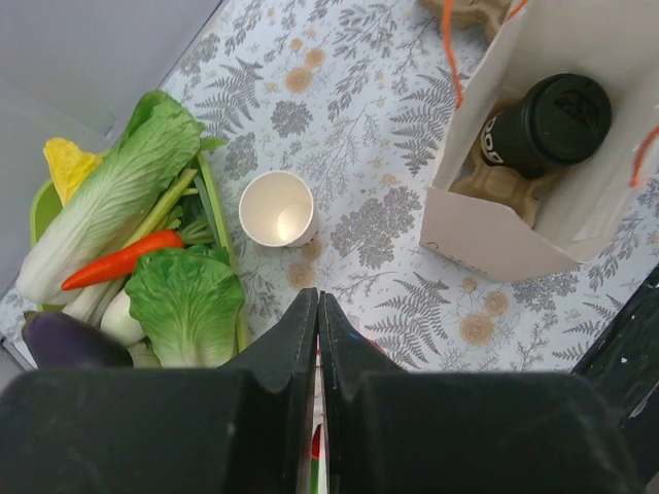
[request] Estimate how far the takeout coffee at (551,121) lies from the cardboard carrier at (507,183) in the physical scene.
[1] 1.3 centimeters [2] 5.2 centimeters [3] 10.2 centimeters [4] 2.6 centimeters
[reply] 3
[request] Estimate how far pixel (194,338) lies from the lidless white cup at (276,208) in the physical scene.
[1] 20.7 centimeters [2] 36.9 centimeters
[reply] 1
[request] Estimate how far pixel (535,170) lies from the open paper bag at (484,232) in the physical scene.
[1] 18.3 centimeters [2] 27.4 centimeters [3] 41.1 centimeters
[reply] 1
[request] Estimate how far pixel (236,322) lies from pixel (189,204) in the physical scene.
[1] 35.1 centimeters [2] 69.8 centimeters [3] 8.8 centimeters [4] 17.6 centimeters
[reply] 4
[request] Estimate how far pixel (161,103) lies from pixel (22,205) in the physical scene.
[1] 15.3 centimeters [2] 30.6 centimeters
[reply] 2
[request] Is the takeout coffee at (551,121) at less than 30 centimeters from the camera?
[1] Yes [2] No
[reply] 2
